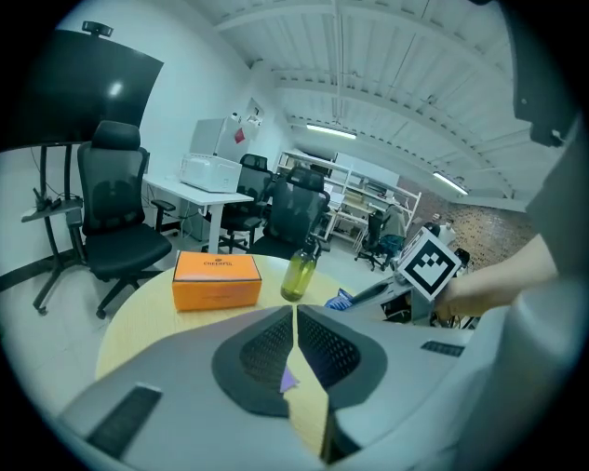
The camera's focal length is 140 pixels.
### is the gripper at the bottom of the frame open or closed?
nearly closed, with a narrow gap

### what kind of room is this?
an office or lab-type workspace

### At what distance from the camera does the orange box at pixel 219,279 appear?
The camera is 25 cm from the orange box at pixel 219,279.

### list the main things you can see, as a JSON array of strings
["orange box", "green bottle with dark top", "round table", "office chairs", "large dark screen on stand", "webcam", "white desk", "shelving", "ceiling lights", "black and white square marker", "person's arm", "gripper fingers"]

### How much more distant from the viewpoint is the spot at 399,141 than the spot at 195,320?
Depth difference is 333 cm.

